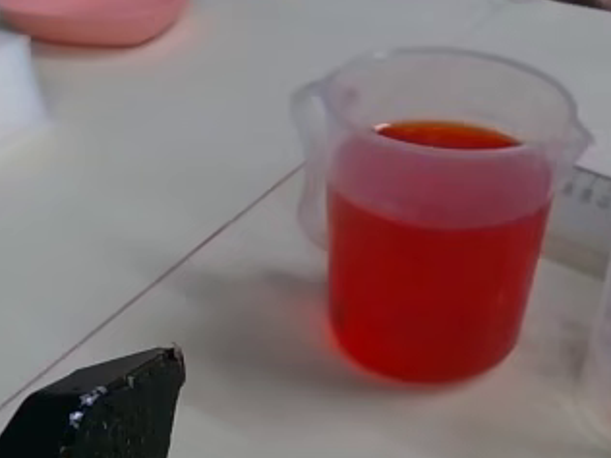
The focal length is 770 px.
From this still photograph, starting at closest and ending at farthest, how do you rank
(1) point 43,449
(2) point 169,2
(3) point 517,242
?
(1) point 43,449 < (3) point 517,242 < (2) point 169,2

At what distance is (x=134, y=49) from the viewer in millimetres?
619

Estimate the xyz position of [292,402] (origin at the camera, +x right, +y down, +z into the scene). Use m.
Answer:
(-0.005, 0.070, 0.301)

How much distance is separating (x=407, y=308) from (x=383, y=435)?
0.165 feet

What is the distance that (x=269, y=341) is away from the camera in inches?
13.14

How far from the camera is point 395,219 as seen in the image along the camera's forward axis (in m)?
0.269

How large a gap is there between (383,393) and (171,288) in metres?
0.119

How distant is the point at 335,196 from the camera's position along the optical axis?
29.1 cm

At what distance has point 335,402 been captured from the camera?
0.302 m

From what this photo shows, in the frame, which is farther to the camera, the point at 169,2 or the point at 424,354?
the point at 169,2

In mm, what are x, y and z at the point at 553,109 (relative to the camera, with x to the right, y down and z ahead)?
(97, -47, 297)

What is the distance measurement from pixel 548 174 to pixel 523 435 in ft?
0.333

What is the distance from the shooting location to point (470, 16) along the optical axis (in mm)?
708

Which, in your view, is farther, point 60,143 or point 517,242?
point 60,143

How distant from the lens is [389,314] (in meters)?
0.291

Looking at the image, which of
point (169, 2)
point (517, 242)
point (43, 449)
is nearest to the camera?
point (43, 449)

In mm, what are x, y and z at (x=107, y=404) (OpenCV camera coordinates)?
(-20, 18, 77)

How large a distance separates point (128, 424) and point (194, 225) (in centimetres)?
33.1

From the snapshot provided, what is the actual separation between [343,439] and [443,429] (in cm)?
4.0

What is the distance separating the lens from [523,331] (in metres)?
0.336

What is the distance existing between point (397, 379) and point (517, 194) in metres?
0.093

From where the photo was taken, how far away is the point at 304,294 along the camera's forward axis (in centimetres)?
36.1

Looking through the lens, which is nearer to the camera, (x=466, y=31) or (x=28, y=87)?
(x=28, y=87)
